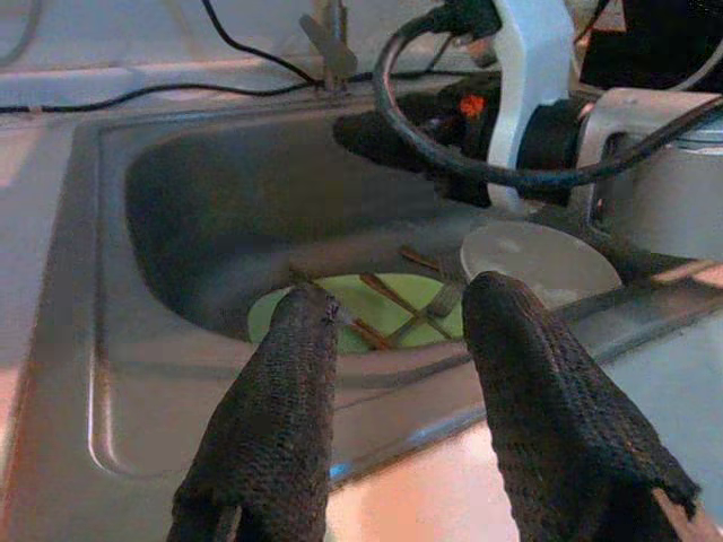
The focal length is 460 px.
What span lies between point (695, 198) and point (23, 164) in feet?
1.359

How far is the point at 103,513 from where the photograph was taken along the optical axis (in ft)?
0.362

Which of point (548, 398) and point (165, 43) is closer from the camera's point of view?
point (548, 398)

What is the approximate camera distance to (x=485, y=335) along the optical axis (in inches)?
3.49

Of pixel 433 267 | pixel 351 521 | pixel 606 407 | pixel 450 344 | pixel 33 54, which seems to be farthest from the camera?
pixel 433 267

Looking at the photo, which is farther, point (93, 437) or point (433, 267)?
point (433, 267)

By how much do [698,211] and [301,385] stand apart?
0.179 meters

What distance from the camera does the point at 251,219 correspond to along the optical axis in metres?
0.481

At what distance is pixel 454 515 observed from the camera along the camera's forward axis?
11.4cm

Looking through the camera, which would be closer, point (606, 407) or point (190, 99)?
point (606, 407)

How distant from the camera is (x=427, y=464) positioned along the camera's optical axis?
0.411ft

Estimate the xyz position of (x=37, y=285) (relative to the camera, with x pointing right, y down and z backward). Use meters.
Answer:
(-0.147, 0.005, -0.202)

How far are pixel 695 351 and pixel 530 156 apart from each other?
100 millimetres

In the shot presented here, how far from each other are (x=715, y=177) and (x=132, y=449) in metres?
0.217

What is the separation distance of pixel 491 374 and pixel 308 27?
44.9 centimetres

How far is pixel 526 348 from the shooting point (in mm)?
74

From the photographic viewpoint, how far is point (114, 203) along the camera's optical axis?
10.97 inches

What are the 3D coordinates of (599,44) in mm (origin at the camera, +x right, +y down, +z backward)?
(273, -267, -523)

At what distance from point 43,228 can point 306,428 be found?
10.02 inches

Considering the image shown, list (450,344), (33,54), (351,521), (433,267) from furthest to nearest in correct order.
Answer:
(433,267)
(33,54)
(450,344)
(351,521)

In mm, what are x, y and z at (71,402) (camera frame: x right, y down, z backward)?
(-92, 41, -141)

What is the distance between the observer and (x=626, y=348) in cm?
16.7

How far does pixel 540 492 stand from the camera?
6.5cm
